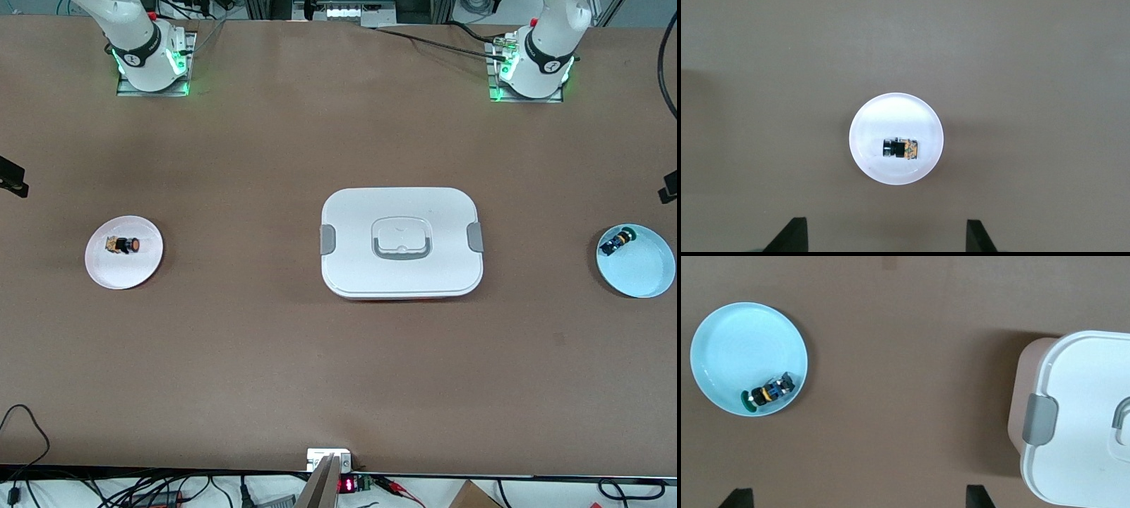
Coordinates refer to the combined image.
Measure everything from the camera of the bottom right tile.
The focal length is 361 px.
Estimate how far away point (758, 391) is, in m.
0.559
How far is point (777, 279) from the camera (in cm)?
56.3
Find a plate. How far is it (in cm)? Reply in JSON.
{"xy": [742, 343], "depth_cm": 57.8}
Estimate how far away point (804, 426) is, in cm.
60.6
